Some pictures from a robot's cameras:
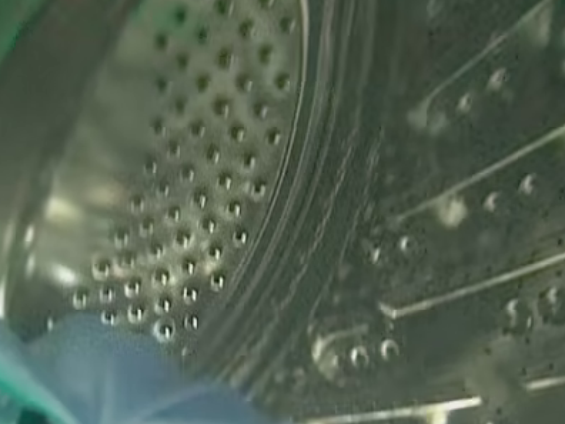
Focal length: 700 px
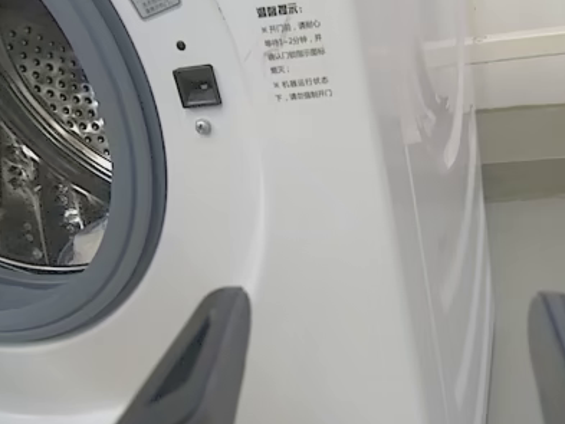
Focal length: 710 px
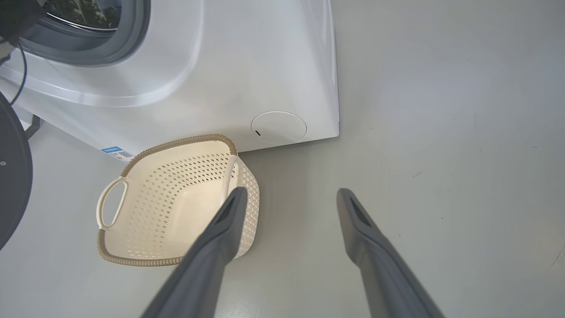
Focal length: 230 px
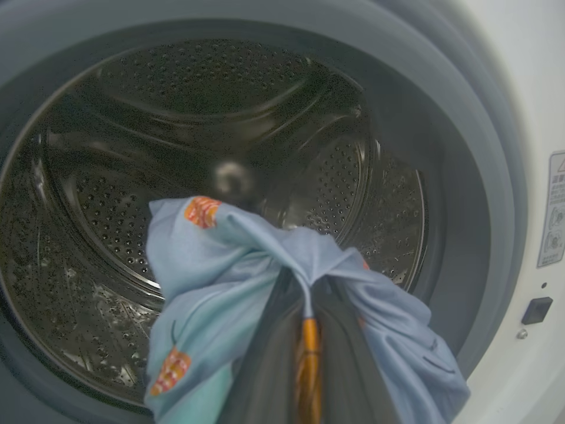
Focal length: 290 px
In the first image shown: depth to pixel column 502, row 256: 0.287m
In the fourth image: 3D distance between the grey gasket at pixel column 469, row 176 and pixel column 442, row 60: 0.066m
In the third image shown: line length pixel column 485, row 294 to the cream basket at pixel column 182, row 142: 0.526m
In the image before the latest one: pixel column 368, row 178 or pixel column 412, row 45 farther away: pixel column 412, row 45
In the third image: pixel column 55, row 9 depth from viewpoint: 0.359m
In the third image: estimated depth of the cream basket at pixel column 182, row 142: 0.435m
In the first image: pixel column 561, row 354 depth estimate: 0.271m
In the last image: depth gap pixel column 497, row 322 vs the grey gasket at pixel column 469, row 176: 0.040m
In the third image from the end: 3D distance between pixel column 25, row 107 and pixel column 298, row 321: 0.433m
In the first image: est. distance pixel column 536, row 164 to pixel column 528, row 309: 0.052m
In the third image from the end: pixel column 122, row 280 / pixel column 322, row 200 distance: 0.161m
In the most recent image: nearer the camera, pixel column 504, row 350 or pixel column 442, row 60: pixel column 442, row 60
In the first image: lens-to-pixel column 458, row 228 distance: 0.302m
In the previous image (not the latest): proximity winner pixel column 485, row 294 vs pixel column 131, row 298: pixel column 485, row 294
